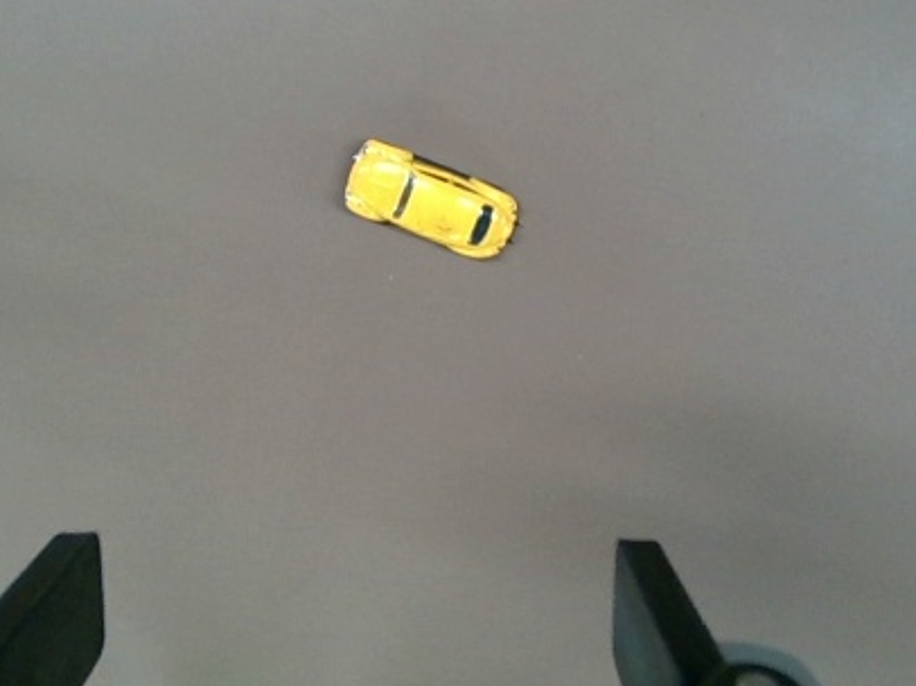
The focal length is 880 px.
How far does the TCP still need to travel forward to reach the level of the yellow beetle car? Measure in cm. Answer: ~37.6 cm
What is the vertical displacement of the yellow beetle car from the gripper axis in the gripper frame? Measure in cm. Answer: up 4.7 cm
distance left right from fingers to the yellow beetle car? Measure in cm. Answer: right 0.3 cm
